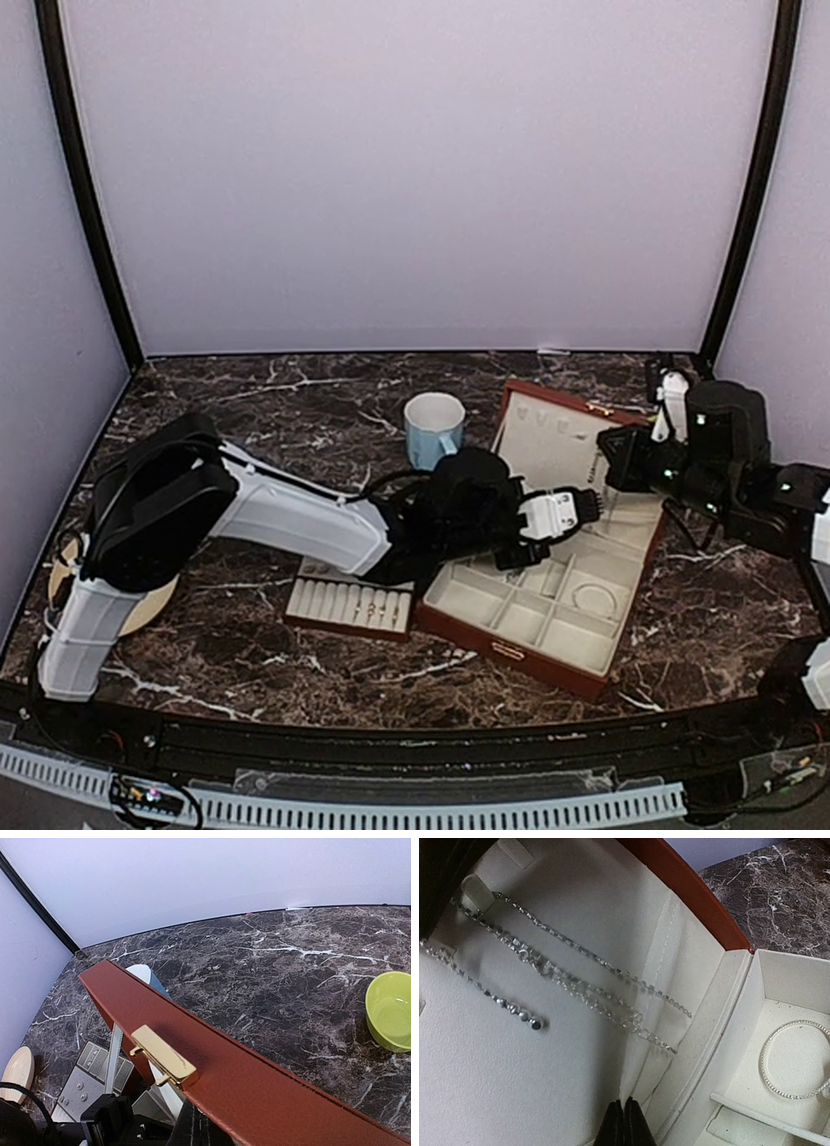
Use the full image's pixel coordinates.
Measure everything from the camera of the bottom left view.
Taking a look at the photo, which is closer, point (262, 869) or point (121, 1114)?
point (121, 1114)

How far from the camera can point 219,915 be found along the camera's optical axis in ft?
1.827

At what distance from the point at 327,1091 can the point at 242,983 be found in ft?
0.733

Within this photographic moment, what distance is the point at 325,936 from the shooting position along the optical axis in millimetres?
365

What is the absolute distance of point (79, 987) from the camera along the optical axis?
600mm

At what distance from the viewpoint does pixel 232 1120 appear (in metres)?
0.064

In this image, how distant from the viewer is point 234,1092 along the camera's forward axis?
0.074 meters

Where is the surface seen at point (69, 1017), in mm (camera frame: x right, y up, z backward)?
(-358, -68, -529)

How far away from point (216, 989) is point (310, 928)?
0.746ft

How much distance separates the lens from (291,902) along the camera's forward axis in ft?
1.535

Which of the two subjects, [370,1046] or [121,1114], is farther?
[370,1046]

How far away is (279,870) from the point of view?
1.353 ft

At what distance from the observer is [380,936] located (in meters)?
0.312

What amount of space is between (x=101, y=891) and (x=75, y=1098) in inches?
22.08

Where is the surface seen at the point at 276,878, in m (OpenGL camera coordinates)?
(0.172, 0.258, -0.430)

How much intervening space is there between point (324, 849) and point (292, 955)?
0.246 meters

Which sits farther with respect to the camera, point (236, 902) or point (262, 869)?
point (236, 902)
